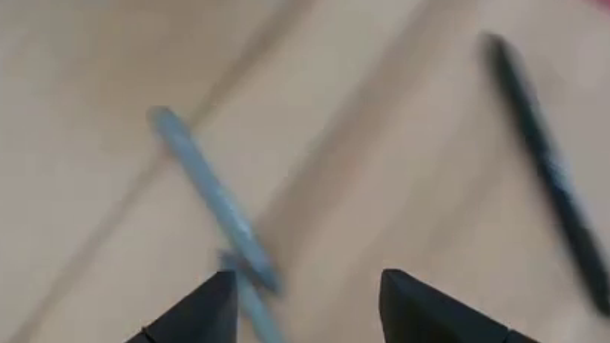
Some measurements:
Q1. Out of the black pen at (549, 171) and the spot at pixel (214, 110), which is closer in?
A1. the spot at pixel (214, 110)

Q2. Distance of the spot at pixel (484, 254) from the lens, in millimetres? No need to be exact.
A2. 224 mm

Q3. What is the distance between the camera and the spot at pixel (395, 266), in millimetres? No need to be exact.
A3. 211 mm

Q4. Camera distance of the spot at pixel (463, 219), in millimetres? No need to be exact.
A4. 224 mm

